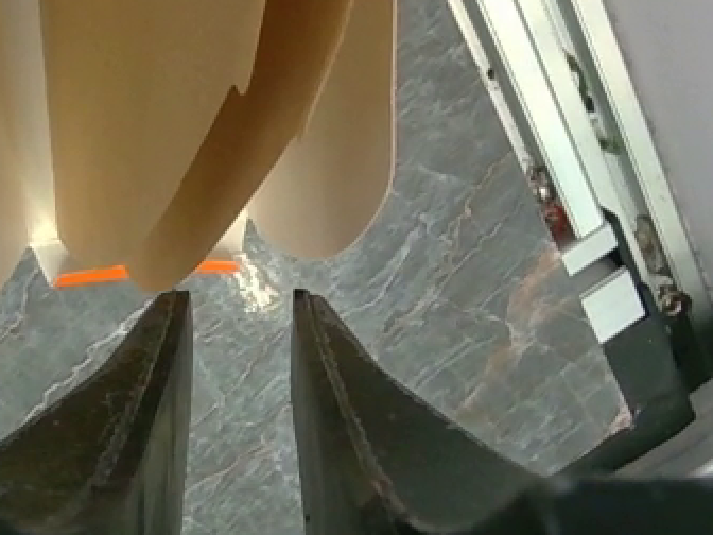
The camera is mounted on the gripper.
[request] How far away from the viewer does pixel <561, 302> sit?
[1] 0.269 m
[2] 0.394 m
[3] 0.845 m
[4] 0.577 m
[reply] [1] 0.269 m
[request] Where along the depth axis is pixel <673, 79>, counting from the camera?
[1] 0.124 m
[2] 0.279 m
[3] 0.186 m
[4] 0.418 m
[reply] [2] 0.279 m
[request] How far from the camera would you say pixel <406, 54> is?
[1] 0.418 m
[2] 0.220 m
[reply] [2] 0.220 m
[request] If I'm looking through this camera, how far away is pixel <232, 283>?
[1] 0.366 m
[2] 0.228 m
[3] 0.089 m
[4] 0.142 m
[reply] [2] 0.228 m
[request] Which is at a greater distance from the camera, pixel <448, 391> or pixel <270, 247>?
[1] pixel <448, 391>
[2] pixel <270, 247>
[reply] [1] pixel <448, 391>
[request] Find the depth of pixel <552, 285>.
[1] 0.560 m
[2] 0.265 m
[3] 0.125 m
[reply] [2] 0.265 m
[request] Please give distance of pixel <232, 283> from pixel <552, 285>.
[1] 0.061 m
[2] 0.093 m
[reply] [2] 0.093 m
